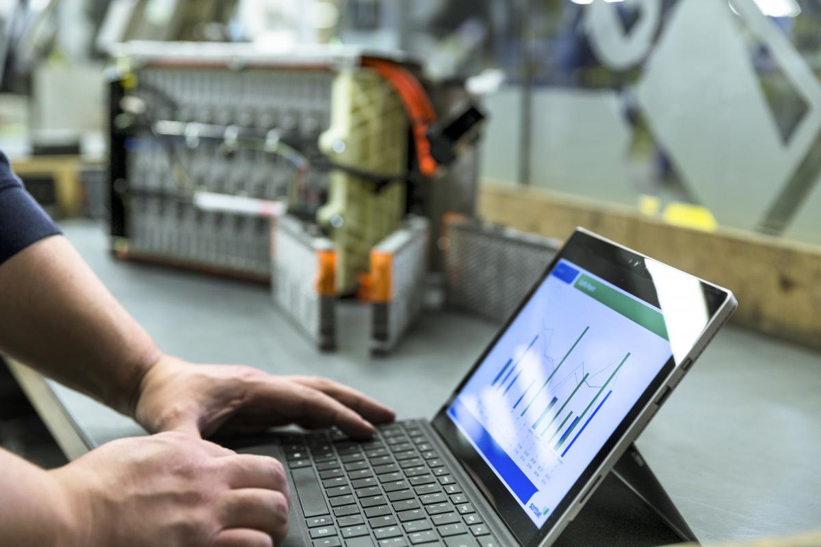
Question: What is the direct line distance between the perforated metal panel at (491, 266) and the yellow insulated component at (366, 151)?
(A) 1.7 ft
(B) 0.8 ft
(C) 0.4 ft
Answer: (B)

Question: Of the perforated metal panel at (491, 266) and the spacebar key at (308, 492), is the latter farther from the camera?
(A) Yes
(B) No
Answer: (B)

Question: What's the camera depth reading for the laptop screen at (561, 385)?
(A) 3.5 ft
(B) 4.9 ft
Answer: (A)

Question: Identify the one closer to the camera: the point at (609, 258) or the yellow insulated component at (366, 151).
(A) the yellow insulated component at (366, 151)
(B) the point at (609, 258)
Answer: (B)

Question: Estimate the true distance between the laptop screen at (561, 385) and the spacebar key at (308, 492).
(A) 0.6 ft
(B) 0.8 ft
Answer: (B)

